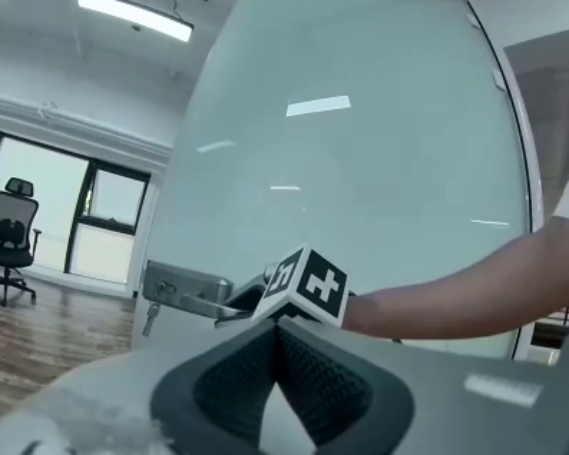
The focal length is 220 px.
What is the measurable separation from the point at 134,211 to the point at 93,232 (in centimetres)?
59.4

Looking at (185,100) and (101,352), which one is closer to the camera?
(101,352)

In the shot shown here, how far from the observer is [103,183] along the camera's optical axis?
221.5 cm

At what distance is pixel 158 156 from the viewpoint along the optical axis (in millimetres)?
2361

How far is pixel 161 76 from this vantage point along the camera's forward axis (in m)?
2.222

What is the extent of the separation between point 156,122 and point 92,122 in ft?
2.614

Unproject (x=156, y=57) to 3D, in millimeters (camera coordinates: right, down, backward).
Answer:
(-1590, -2139, -1986)

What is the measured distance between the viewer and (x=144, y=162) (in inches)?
91.95

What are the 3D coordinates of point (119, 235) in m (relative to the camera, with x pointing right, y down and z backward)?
(-2.110, 0.139, -2.353)

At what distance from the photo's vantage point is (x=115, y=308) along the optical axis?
190.2 centimetres

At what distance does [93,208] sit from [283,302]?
3149 mm

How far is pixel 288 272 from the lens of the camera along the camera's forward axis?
0.644ft

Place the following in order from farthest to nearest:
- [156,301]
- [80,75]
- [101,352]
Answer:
1. [80,75]
2. [101,352]
3. [156,301]

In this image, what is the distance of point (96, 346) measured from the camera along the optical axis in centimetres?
118.4

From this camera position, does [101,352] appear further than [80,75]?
No

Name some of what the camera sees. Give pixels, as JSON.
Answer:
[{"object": "door", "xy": [377, 169]}]

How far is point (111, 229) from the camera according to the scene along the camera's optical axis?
2.292 metres

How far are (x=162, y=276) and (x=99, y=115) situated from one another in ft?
9.452
